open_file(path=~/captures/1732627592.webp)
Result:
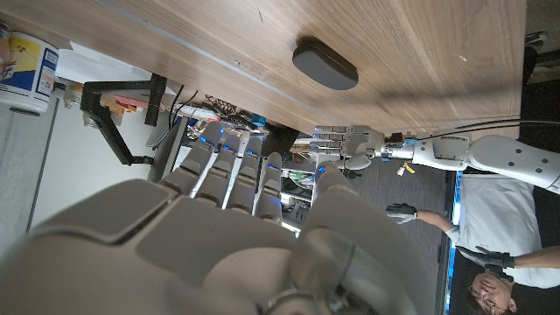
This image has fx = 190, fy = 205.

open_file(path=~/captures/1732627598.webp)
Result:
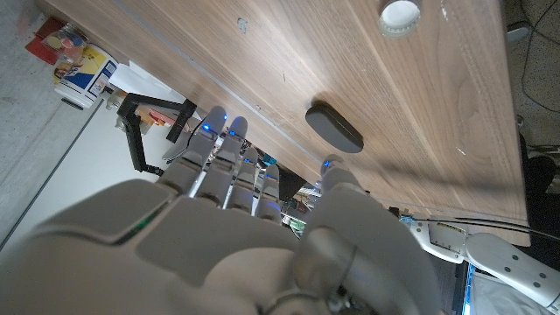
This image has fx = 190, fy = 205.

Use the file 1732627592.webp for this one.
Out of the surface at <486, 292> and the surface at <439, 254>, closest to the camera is the surface at <486, 292>.
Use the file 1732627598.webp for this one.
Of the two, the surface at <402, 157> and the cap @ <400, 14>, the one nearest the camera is the cap @ <400, 14>.
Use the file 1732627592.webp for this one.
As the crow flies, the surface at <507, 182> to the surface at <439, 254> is 29.6 inches.
